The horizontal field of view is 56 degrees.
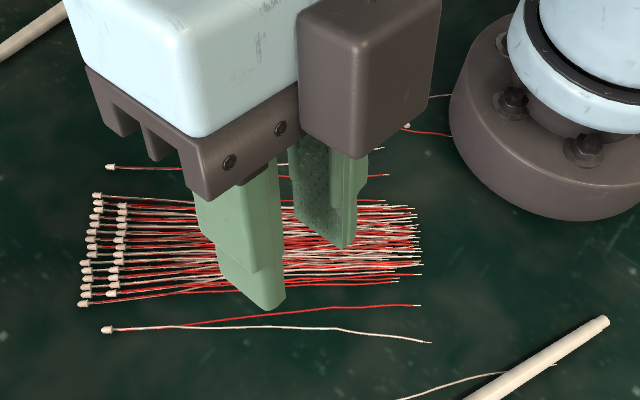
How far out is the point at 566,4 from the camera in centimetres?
32.6

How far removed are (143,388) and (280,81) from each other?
0.817 ft

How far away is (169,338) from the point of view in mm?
351

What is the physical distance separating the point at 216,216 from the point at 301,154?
0.046 m

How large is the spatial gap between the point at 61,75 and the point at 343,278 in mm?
258

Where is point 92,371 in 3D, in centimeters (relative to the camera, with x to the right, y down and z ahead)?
(-12.9, 9.7, 33.9)

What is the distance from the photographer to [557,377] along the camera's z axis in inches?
13.96

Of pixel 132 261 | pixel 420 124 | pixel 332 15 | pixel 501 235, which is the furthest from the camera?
pixel 420 124

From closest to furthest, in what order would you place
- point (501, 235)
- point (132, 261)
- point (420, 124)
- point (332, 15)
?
point (332, 15) → point (132, 261) → point (501, 235) → point (420, 124)

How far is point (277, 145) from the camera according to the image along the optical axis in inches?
6.31

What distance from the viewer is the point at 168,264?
0.372 m

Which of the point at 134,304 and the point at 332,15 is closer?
the point at 332,15

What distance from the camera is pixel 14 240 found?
1.229 feet

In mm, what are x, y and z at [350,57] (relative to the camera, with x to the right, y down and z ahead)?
(7, -31, 132)

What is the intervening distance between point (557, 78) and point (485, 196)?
101mm

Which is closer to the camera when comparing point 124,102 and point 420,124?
point 124,102

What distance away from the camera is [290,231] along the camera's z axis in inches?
15.23

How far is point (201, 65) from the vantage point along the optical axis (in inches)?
4.91

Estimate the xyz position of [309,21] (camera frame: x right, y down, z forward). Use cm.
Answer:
(-0.2, -4.1, 13.6)

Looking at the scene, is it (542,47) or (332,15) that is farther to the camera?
(542,47)

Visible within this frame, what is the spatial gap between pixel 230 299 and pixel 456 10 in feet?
1.017

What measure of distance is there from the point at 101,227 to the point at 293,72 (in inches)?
10.79

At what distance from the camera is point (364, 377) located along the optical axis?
34.7cm
